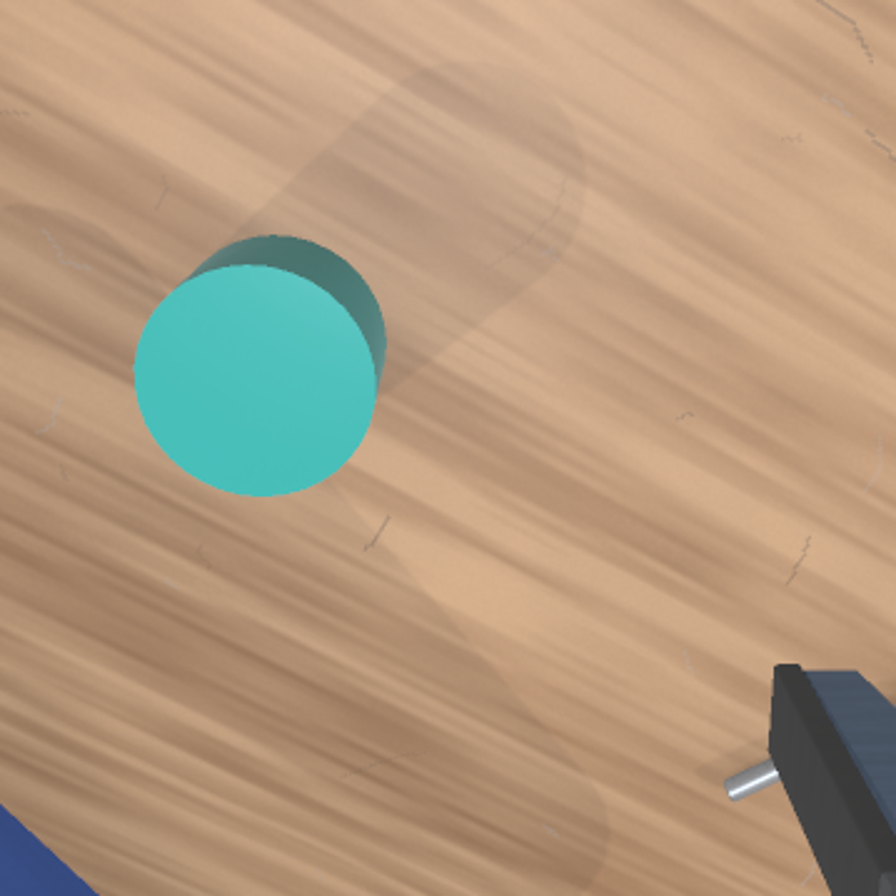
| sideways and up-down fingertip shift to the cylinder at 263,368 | left by 2.0 cm, up by 0.7 cm |
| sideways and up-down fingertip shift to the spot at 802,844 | right by 7.7 cm, down by 9.6 cm |
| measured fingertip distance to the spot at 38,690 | 14.5 cm |
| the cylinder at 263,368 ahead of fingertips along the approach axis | 8.4 cm |
